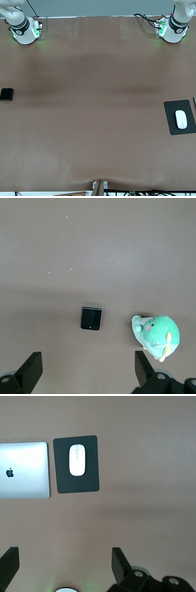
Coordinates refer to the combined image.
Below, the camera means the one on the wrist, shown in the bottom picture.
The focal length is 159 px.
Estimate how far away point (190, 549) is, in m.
0.648
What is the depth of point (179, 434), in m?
0.567
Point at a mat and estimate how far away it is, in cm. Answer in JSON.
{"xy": [78, 484], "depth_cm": 61.6}
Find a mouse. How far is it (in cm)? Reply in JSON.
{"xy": [77, 459], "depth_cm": 58.3}
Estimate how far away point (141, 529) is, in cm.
64.1
